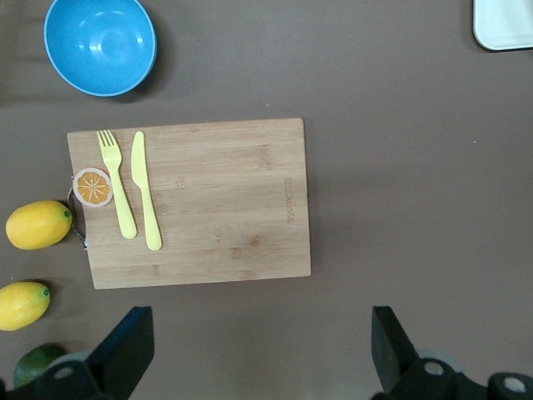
Out of the orange at [93, 191] and the cutting board at [229, 179], the wider one in real life is the cutting board.
Carrying the orange at [93, 191] to the cutting board at [229, 179] means a horizontal move to the right in the frame.
